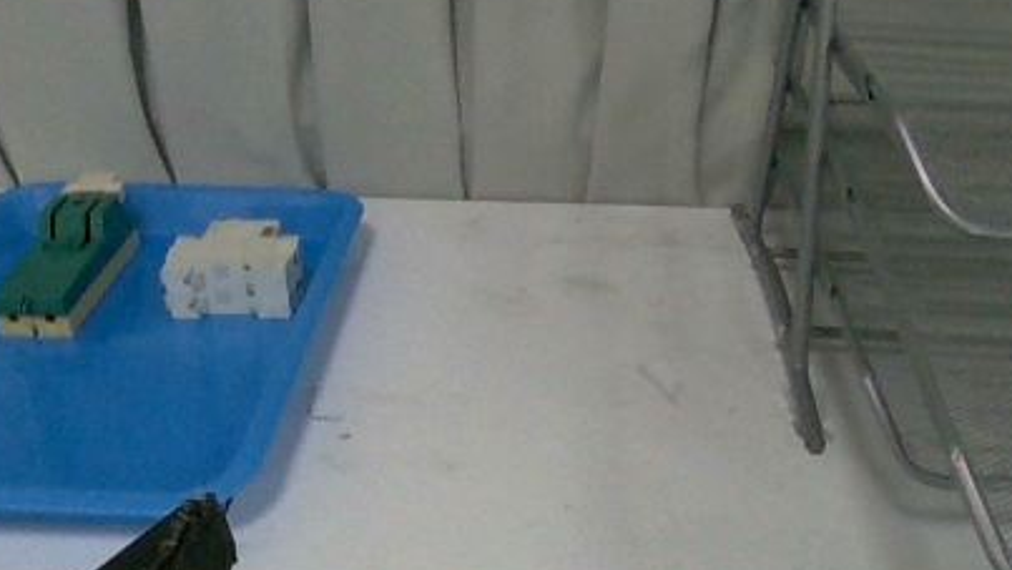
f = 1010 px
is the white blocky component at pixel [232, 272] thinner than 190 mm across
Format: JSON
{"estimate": true}
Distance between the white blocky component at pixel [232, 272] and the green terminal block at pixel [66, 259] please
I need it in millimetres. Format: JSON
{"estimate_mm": 110}
